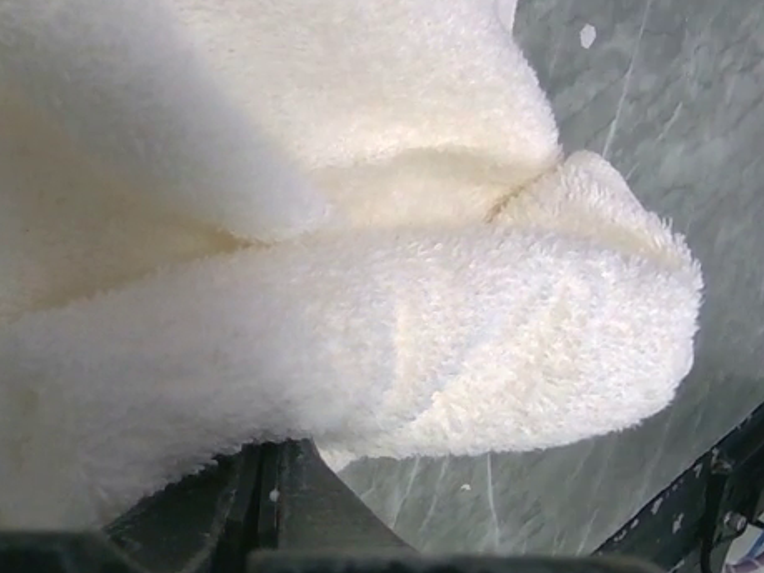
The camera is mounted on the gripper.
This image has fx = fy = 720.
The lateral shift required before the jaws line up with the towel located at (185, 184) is 12 millimeters left.
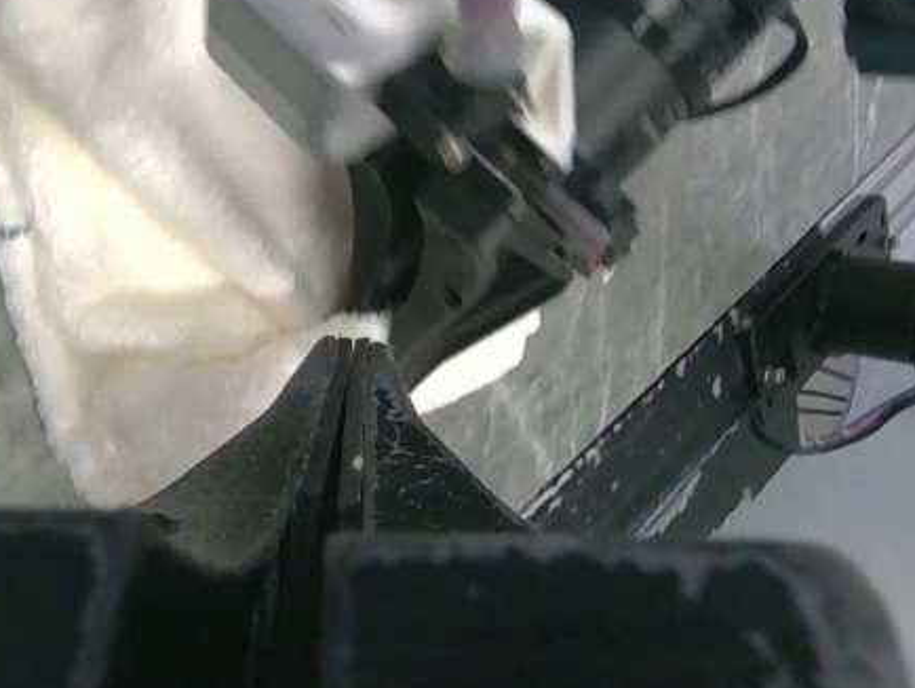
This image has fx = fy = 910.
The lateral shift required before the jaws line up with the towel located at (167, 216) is 57 millimeters left.
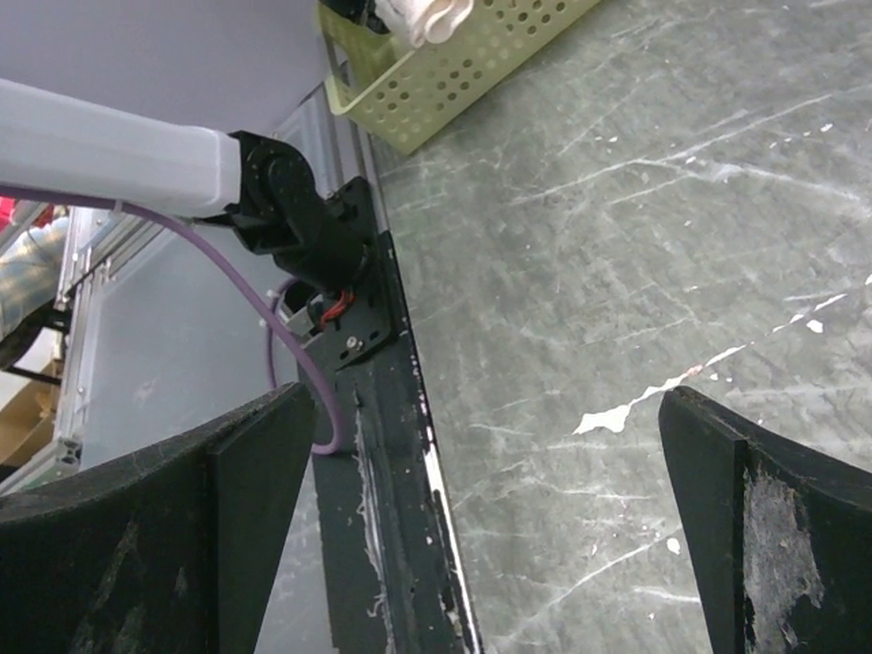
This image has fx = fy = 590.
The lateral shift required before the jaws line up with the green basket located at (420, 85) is 73 millimeters left.
